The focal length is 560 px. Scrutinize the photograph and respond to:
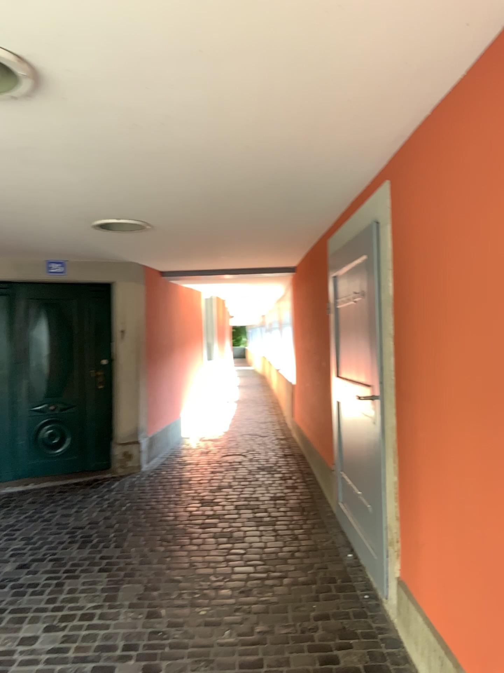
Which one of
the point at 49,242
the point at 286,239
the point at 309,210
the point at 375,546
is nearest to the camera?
the point at 375,546

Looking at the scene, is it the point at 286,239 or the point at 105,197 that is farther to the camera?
the point at 286,239

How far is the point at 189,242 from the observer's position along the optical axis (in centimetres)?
461

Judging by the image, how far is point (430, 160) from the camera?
2.02 m

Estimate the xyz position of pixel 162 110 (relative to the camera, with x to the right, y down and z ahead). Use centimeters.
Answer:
(-31, -77, 193)

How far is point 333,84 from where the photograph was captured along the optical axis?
1.77m

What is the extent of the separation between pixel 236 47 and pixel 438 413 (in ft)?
4.49

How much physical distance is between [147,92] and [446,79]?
0.94 m

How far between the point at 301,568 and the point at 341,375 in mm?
1205

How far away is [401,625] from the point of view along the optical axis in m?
2.44

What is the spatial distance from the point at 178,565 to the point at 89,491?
175cm

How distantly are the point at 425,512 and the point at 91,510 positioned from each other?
2917mm

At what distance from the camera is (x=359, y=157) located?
2.50m

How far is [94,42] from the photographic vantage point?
1.47m

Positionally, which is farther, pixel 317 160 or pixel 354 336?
pixel 354 336

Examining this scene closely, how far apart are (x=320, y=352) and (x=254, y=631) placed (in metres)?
2.71

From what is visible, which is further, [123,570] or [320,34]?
[123,570]

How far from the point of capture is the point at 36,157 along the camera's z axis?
237 cm

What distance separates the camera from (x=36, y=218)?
11.5 ft

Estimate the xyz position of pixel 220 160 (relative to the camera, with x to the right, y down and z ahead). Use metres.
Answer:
(-0.14, -0.77, 2.49)

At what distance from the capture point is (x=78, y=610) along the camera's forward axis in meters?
2.81

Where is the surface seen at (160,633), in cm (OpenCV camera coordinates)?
(-43, 137, 258)

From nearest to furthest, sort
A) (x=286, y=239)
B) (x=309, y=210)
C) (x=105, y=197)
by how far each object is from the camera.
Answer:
1. (x=105, y=197)
2. (x=309, y=210)
3. (x=286, y=239)
